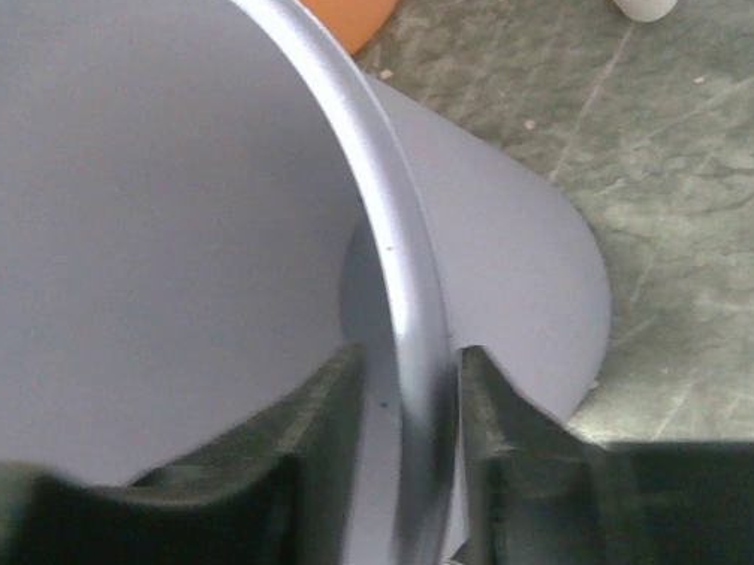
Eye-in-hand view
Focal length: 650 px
Question: Along the gripper's forward direction, how far do the fingertips have left to the bucket @ (168, 210)?
(A) 127 mm
(B) 252 mm
Answer: A

Question: Which way is the bucket @ (168, 210), left or right of the gripper jaws?
(A) right
(B) left
Answer: B

